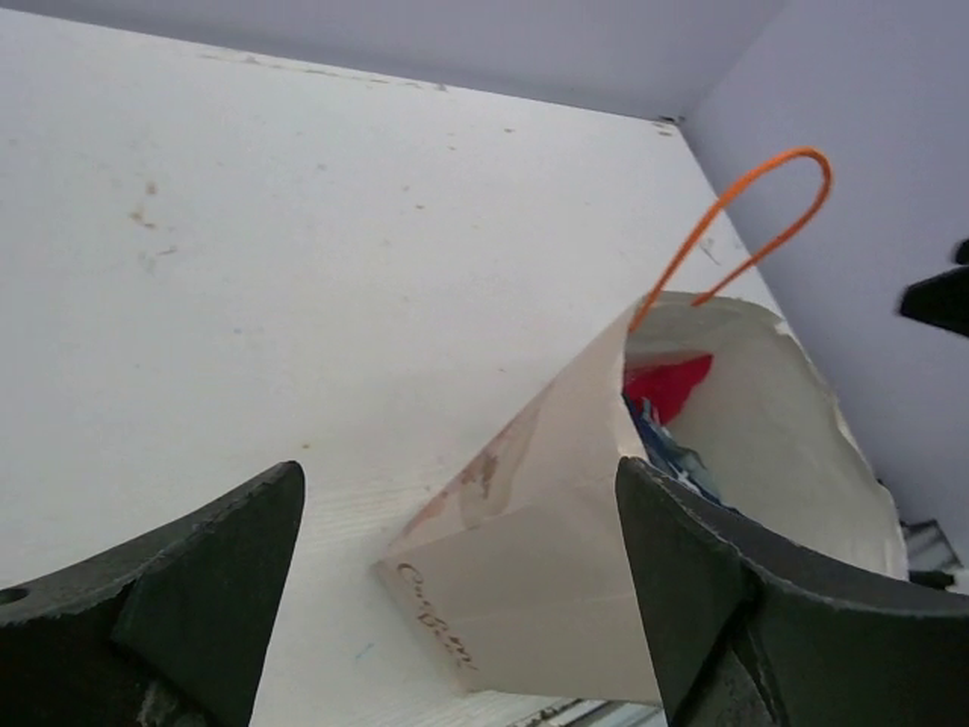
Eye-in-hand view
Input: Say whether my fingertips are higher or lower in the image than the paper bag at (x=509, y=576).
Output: higher
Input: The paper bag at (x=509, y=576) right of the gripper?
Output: yes
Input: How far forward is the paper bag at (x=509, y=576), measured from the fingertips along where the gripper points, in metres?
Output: around 0.044 metres
